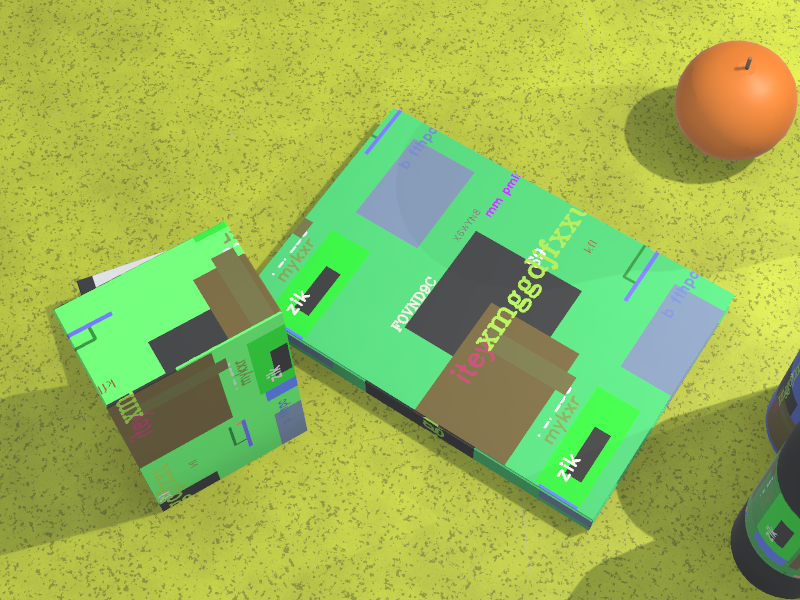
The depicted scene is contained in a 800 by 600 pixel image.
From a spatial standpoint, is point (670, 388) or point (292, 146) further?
point (292, 146)

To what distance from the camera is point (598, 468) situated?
2.544 ft

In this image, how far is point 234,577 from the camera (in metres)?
0.769

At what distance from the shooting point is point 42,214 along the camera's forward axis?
2.871 feet

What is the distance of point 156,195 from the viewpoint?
88.0 cm

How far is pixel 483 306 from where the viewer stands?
822 mm

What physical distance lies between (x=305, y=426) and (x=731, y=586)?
0.833 feet

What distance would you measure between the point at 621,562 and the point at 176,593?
247mm

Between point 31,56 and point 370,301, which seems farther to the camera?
point 31,56

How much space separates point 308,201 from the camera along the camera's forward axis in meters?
0.876

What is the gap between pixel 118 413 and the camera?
65.7cm

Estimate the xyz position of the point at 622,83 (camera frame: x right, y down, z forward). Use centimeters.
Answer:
(14.6, -14.2, 91.2)

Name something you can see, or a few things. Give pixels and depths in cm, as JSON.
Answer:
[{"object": "book", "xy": [492, 313], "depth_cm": 81.9}]

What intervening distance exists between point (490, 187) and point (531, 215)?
0.104 ft

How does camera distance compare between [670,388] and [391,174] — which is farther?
[391,174]

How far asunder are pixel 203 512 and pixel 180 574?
37mm

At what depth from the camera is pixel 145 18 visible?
0.942m

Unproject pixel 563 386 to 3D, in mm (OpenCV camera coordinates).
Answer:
(94, 50, 798)
